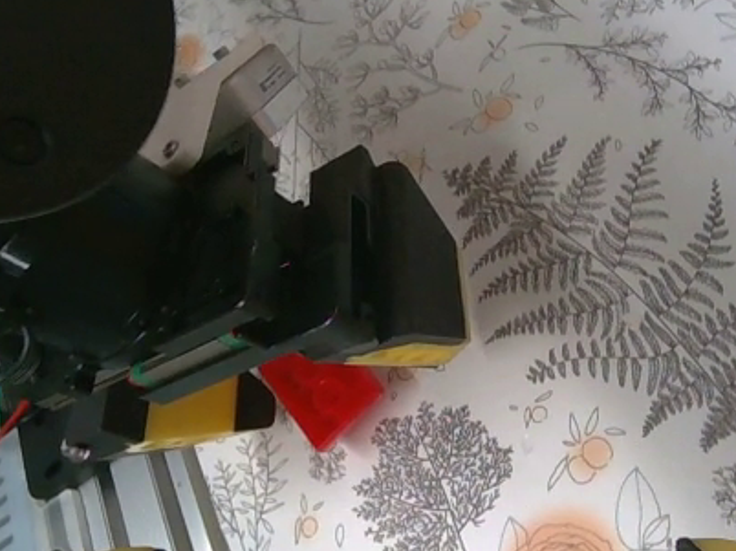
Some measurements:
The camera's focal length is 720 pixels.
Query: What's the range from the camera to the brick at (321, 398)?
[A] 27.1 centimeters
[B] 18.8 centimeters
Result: A
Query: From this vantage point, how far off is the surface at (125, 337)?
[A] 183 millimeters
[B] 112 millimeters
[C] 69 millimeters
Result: A
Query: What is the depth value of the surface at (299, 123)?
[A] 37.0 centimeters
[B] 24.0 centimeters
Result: A
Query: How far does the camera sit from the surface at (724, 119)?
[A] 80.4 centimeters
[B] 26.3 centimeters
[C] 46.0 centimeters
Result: B
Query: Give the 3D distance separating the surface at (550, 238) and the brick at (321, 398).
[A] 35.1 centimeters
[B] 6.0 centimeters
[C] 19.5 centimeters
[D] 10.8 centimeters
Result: D
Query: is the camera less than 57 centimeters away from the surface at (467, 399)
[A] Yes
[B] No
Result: A
